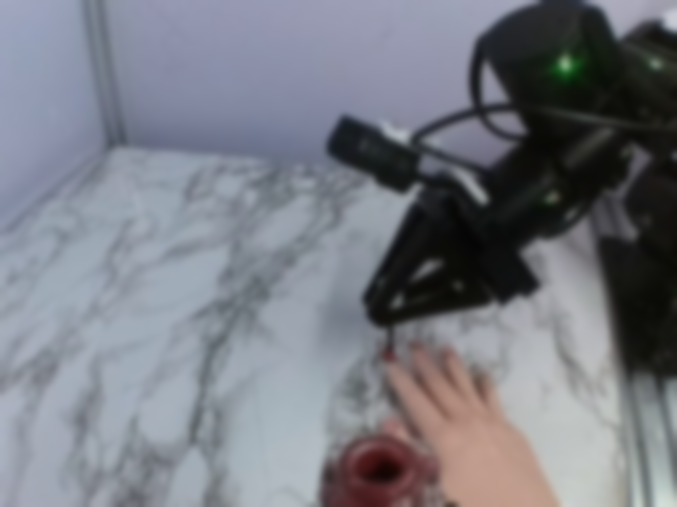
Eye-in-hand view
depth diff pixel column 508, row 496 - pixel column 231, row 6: -13.8 in.
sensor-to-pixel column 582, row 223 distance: 20.7 in.
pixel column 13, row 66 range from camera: 20.4 in.
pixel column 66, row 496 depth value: 10.5 in.
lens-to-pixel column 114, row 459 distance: 11.6 in.
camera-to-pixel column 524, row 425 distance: 12.4 in.
